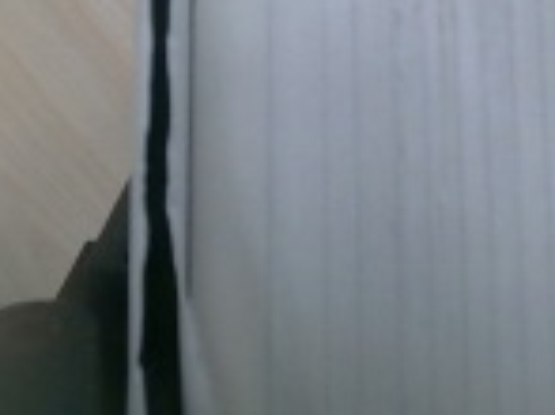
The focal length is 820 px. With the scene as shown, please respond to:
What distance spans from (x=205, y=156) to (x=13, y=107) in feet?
0.840

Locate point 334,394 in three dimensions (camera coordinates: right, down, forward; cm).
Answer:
(0.4, 1.4, 6.4)

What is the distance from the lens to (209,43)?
2.51 inches

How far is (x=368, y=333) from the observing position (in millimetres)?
64

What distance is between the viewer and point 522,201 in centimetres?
6.3

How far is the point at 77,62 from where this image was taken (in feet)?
0.981

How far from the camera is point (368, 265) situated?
6.4 cm

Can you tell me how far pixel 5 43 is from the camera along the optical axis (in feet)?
0.992

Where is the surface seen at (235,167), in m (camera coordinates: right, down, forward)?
(-0.003, -0.003, 0.064)

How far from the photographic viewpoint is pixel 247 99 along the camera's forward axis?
0.209ft

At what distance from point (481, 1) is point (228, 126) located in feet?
0.072

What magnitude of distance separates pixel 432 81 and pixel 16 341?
0.044 meters

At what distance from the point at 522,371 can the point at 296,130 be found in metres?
0.025

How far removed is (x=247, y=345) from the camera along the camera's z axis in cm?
6.4

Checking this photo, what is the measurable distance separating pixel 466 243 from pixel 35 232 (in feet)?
0.837

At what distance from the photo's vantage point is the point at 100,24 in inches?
11.77

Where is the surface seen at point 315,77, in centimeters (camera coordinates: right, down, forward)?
(0.3, -1.0, 6.3)
